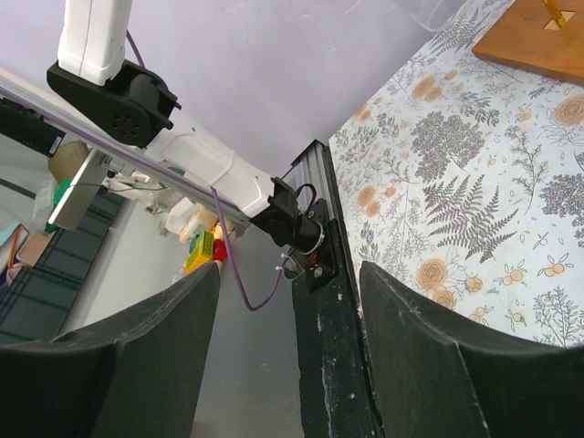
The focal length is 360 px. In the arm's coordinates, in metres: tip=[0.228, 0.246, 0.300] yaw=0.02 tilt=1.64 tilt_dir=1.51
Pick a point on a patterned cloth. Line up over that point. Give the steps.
Patterned cloth: at (459, 163)
Spot straight below the gripper: (565, 421)
Offset right in the picture ≈ 0.028 m (as if seen from straight overhead; perspective puts the point's pixel left of the landing spot)
Offset up in the picture ≈ 0.311 m
Picture right, in the arm's axes = (cos(yaw), sin(yaw)) = (cos(0.02), sin(0.02)) = (1.000, 0.020)
Picture up, in the arm's axes = (-sin(yaw), cos(yaw)) = (-0.020, 1.000)
Move = offset right * picture right + offset up * picture up = 0.028 * (1.000, 0.020) + 0.311 * (-0.020, 1.000) = (0.022, 0.312) m
Goal = tip + move = (0.228, 0.246) + (0.022, 0.312) = (0.250, 0.558) m
Length of the move = sqrt(0.022^2 + 0.312^2) = 0.313 m
Lined up before the move (within 0.02 m)? 0.313 >= 0.02, so no
